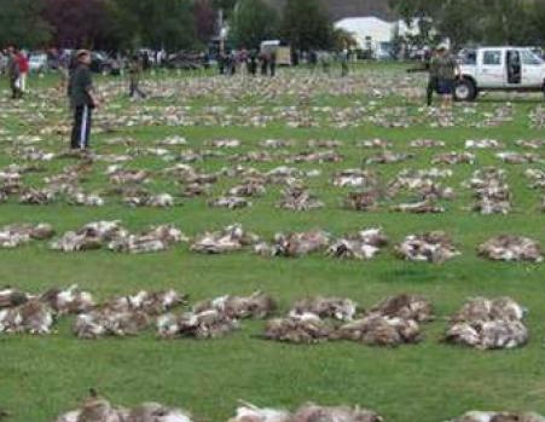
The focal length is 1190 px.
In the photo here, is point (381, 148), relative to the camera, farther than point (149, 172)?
Yes

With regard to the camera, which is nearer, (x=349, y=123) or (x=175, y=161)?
(x=175, y=161)

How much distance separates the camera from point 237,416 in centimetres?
831

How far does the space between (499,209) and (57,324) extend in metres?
8.55

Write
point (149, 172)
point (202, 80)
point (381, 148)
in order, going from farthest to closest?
point (202, 80), point (381, 148), point (149, 172)

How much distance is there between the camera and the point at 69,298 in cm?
1181

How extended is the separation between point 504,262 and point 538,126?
20.8 meters

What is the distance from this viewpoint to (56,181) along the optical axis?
22.0 m

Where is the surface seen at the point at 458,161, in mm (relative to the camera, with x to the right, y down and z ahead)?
(3796, -1010, 24478)

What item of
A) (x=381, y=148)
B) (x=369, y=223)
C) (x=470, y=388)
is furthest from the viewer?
(x=381, y=148)

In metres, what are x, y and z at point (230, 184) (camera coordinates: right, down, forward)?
(-0.77, -0.48, 21.55)

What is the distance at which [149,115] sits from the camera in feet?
131

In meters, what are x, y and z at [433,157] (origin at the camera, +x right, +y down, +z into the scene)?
(3.39, -1.12, 25.28)

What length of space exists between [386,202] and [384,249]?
408 centimetres

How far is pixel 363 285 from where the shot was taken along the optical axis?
1289 centimetres

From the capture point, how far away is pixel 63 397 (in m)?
9.08

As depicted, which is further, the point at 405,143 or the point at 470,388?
the point at 405,143

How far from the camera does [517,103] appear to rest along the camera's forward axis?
153 feet

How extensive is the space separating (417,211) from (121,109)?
2741 cm

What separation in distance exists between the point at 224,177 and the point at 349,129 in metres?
11.4

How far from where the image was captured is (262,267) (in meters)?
14.0

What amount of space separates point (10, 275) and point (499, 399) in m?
6.78

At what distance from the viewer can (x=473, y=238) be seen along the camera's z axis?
15.7 m
